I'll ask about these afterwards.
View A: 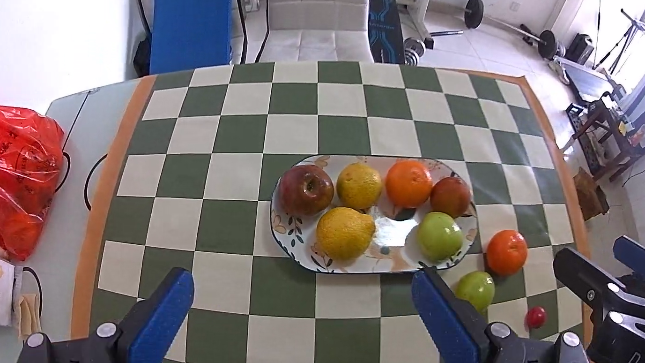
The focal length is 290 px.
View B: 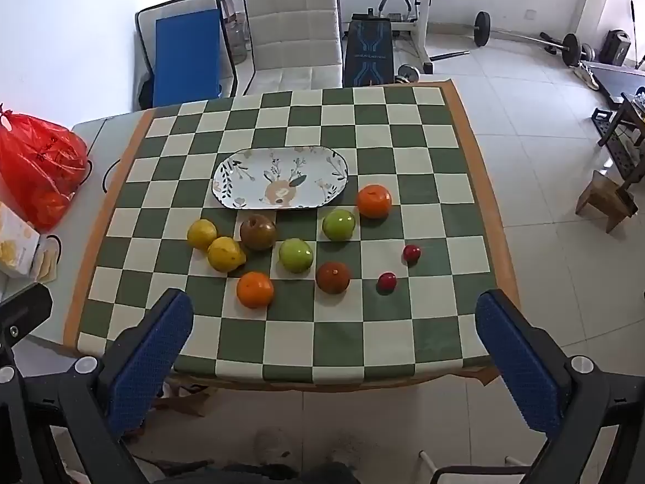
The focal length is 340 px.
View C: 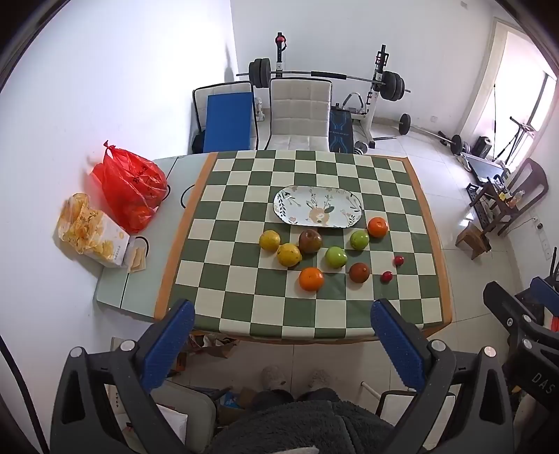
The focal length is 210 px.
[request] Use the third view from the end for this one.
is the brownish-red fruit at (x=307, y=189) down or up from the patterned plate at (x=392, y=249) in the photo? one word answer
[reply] Up.
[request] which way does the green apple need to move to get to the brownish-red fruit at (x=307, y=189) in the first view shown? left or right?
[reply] Left.
